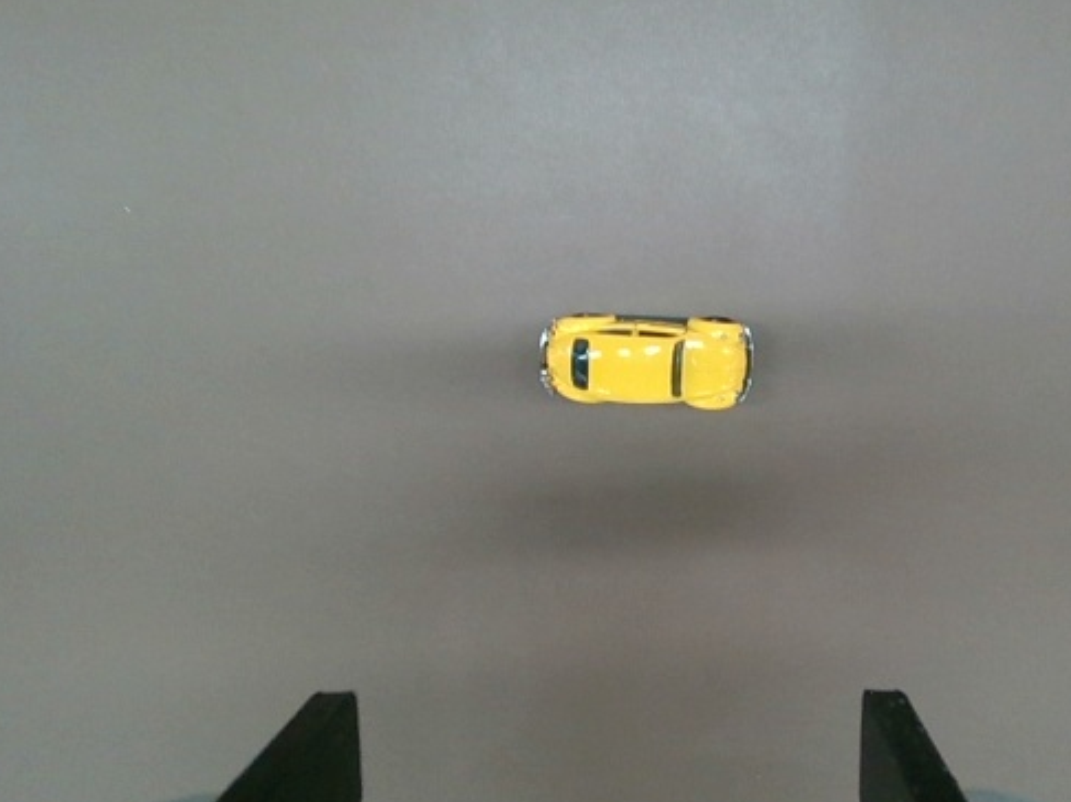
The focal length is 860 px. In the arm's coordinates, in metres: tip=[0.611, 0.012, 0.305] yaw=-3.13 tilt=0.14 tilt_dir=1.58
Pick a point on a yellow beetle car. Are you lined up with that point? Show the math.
Yellow beetle car: pixel (598, 355)
Where the gripper would land: (644, 382)
Offset right in the image ≈ -0.023 m
Offset up in the image ≈ 0.014 m
Image right, in the arm's axes = (cos(yaw), sin(yaw)) = (cos(-3.13), sin(-3.13)) = (-1.000, -0.012)
Image up, in the arm's axes = (-sin(yaw), cos(yaw)) = (0.012, -1.000)
Move = offset right * image right + offset up * image up = -0.023 * (-1.000, -0.012) + 0.014 * (0.012, -1.000) = (0.023, -0.014) m
Goal = tip + move = (0.611, 0.012) + (0.023, -0.014) = (0.634, -0.002) m
Length of the move = sqrt(0.023^2 + (-0.014)^2) = 0.027 m
Lined up (within 0.02 m)? 0.027 >= 0.02, so no
